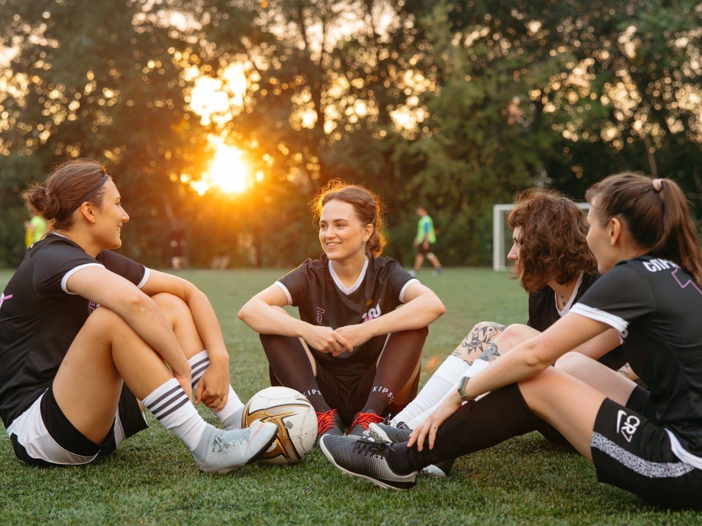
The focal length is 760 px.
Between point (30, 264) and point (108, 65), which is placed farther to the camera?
point (108, 65)

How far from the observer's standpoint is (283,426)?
129 inches

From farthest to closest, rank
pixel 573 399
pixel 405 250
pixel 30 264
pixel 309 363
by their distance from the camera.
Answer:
pixel 405 250 > pixel 309 363 > pixel 30 264 > pixel 573 399

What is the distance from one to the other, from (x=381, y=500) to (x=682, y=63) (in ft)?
89.7

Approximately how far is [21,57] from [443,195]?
62.5ft

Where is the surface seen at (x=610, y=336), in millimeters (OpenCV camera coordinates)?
(999, 283, 2966)

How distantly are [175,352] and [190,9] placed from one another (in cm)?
3062

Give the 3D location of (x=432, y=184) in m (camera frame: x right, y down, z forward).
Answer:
(2.95, -2.86, 27.92)

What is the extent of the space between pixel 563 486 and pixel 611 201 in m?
1.19

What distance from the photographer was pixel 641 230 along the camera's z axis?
8.12 feet

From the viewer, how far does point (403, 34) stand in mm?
30015

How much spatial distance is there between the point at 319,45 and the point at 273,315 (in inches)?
1099

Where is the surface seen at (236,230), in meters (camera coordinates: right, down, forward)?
(-4.53, -1.29, 30.04)

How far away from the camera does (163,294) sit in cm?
341

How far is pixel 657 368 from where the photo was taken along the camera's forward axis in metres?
2.45

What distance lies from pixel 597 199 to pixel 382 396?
151cm

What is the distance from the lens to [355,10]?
29697mm

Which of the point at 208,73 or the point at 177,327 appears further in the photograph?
the point at 208,73

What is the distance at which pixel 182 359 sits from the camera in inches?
119

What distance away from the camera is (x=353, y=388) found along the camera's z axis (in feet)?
13.0

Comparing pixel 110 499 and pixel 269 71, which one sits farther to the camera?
pixel 269 71

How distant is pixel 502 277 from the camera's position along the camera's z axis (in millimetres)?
20239

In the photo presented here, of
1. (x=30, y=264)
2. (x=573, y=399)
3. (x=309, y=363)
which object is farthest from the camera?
(x=309, y=363)
